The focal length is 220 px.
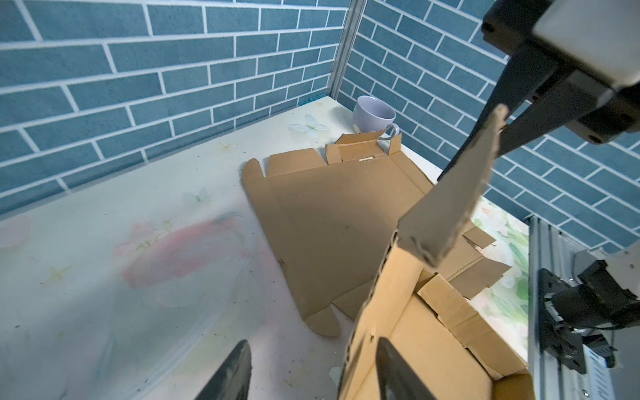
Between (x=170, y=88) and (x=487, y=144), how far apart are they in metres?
0.498

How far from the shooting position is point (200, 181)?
16.69 inches

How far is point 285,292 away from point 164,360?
0.525 ft

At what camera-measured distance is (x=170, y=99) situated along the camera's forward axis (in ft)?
1.364

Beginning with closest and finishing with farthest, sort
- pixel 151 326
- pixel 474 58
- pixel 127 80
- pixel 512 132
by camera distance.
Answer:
pixel 512 132 → pixel 151 326 → pixel 127 80 → pixel 474 58

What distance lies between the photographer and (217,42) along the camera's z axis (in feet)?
1.379

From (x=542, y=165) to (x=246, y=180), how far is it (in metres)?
0.749

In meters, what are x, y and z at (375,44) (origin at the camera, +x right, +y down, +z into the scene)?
(0.197, -0.500, 0.689)

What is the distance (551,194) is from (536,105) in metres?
0.712

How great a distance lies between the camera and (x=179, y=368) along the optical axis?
0.257 m

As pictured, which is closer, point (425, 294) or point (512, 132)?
point (512, 132)

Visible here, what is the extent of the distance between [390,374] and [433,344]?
1.124ft

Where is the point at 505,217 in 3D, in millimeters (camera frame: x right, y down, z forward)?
(527, -2, 606)

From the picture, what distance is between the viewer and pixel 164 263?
12.65 inches

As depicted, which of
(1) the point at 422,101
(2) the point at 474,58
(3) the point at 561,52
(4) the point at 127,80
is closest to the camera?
(3) the point at 561,52

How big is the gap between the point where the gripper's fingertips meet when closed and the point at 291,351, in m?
0.230

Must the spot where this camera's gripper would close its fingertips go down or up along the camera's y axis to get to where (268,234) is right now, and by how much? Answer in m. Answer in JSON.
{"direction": "up", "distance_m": 0.024}

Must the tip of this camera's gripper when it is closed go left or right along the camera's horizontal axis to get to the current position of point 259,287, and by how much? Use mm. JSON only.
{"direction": "left", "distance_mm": 76}

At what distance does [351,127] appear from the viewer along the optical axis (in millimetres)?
694

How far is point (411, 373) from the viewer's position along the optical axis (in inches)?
2.84

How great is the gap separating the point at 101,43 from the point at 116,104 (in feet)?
0.260

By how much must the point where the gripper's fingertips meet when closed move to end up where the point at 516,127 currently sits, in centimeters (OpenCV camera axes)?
(11.9, -10.0, 3.5)

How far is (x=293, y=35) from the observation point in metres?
0.553

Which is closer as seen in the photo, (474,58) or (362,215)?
(362,215)

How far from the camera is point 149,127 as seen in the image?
416 millimetres

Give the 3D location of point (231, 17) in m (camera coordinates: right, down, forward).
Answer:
(-0.147, -0.347, 0.415)

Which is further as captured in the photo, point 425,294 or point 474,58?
point 474,58
